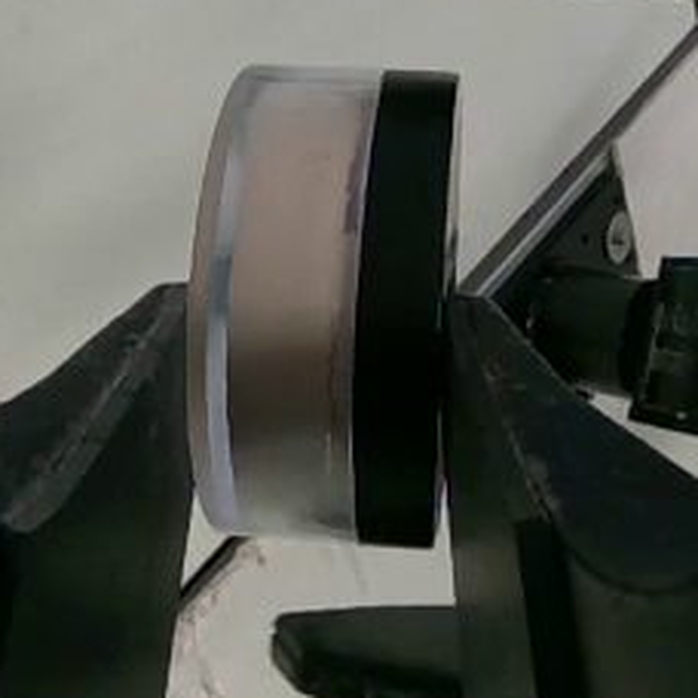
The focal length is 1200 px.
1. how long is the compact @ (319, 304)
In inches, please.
close to 2.1 in
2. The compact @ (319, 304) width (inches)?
Around 1.1 in, I'd say.
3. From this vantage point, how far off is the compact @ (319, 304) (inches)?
About 5.0 in from the camera.
